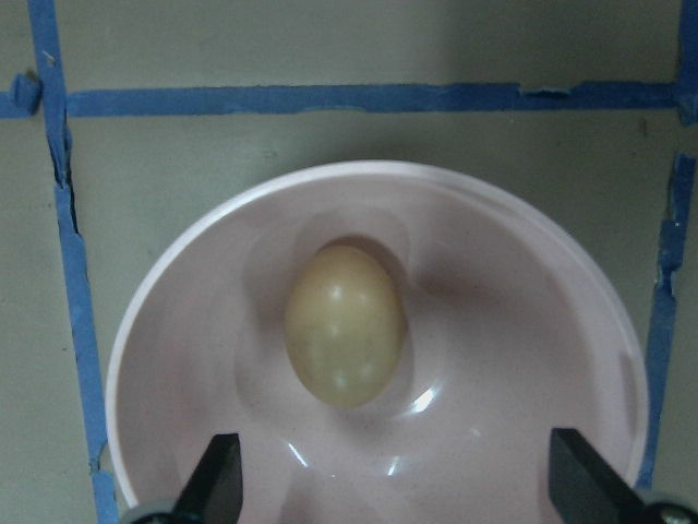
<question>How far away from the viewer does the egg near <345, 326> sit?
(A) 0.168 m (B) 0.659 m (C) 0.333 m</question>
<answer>A</answer>
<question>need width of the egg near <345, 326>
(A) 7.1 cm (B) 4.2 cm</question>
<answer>B</answer>
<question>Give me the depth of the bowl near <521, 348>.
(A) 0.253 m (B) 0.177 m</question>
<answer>B</answer>
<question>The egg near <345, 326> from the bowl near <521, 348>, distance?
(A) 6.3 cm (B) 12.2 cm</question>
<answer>A</answer>
